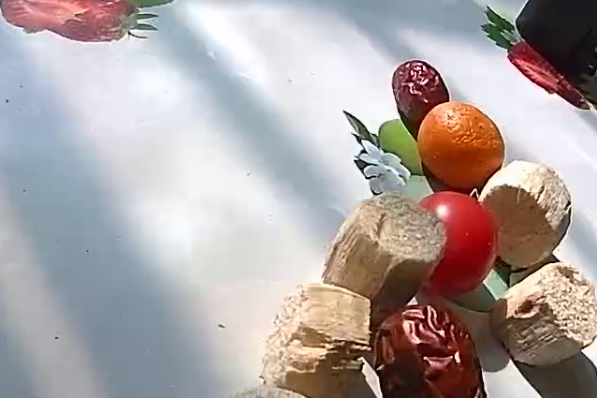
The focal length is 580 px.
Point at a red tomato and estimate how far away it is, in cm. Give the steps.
Location: (470, 227)
Edges: (457, 192), (463, 292)
Size in pixels = sqrt((463 - 457)^2 + (292 - 192)^2) = 100 px
Physical size ≈ 3.0 cm
Distance from the camera = focal length * physical size / size in pixels = 580 * 3.0 / 100 = 17.4 cm
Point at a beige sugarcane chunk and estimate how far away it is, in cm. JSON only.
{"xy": [527, 198], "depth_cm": 17.6}
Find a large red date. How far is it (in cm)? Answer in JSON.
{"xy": [429, 371], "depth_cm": 13.1}
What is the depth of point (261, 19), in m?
0.237
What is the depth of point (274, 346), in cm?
13.8
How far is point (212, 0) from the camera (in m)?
0.235
